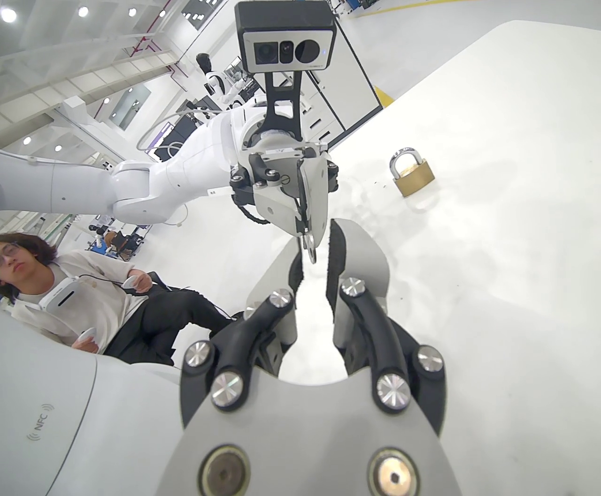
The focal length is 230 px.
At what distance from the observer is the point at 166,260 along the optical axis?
12.100ft

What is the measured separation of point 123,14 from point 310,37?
22.256 feet

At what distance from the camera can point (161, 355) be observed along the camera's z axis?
0.981 metres

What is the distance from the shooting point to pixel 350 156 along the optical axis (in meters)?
0.477

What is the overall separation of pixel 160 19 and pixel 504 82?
7219 millimetres

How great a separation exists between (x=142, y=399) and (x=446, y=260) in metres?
0.432

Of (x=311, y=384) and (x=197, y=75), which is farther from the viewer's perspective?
(x=197, y=75)

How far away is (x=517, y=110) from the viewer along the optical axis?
26.3cm

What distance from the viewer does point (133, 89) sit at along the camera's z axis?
4.765 m

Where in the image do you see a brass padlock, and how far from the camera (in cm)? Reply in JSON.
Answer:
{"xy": [412, 171], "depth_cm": 28.8}

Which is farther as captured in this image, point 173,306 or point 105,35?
point 105,35

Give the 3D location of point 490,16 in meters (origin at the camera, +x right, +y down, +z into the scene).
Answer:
(1.603, -1.905, 1.661)

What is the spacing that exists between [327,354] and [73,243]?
5787mm

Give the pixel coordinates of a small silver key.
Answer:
[310, 246]

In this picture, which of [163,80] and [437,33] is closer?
[437,33]

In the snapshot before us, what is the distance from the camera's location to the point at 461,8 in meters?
2.072

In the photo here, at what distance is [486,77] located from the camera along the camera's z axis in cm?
33.3

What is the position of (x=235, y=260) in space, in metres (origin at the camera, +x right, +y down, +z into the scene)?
(-0.697, 0.233, 2.328)

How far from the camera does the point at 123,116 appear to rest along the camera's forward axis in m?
4.857
